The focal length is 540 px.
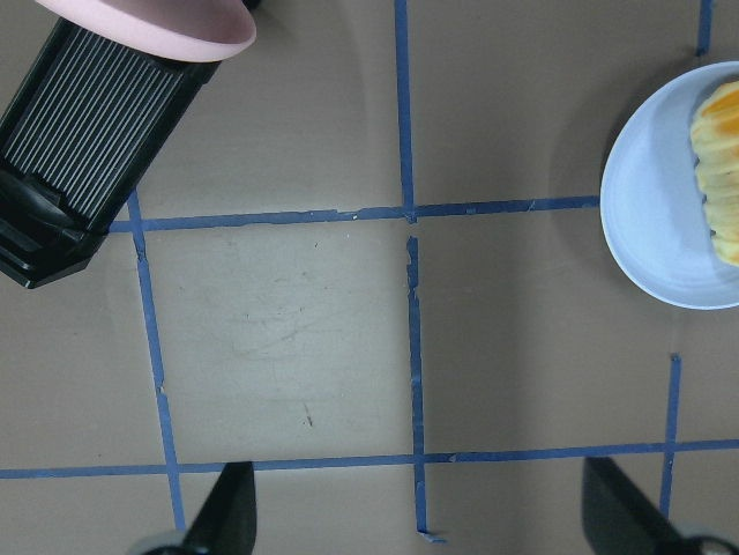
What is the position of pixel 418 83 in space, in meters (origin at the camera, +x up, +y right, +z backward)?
(0.161, 0.038, -0.441)

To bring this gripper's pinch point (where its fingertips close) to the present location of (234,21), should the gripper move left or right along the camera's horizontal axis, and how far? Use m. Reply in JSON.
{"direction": "left", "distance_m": 0.106}

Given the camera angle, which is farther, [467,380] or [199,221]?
[467,380]

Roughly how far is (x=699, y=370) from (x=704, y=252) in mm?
113

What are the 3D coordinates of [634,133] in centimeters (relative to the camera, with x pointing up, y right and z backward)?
(11.9, 21.3, -43.6)

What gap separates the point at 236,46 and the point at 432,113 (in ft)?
0.578

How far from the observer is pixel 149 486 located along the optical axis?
527 millimetres

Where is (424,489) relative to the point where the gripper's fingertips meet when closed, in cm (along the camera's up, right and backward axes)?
(-14.8, 3.8, -36.5)

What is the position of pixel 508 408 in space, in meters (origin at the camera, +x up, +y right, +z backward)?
(-0.122, 0.128, -0.506)

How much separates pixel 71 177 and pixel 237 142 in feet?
0.440

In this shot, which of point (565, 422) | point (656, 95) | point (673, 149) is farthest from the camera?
point (565, 422)

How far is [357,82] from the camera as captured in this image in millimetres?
441

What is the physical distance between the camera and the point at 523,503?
1.733 feet

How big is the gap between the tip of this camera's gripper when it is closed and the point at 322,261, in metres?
0.328

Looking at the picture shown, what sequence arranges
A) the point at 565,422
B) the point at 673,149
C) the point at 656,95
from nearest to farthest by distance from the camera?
the point at 656,95 → the point at 673,149 → the point at 565,422

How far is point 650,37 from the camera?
43.1 cm

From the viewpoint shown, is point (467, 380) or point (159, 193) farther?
point (467, 380)

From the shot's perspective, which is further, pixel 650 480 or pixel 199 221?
pixel 650 480

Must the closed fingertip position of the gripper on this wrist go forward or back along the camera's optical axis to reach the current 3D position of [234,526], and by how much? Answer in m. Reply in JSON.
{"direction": "back", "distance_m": 0.035}

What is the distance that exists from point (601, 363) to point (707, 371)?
0.100m

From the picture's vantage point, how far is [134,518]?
53.5 cm

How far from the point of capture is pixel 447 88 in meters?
0.441

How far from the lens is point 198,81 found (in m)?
0.423

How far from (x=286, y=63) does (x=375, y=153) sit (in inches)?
4.02

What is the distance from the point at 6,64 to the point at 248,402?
0.354 meters

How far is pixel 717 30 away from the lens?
1.408 feet

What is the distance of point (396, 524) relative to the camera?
535 millimetres
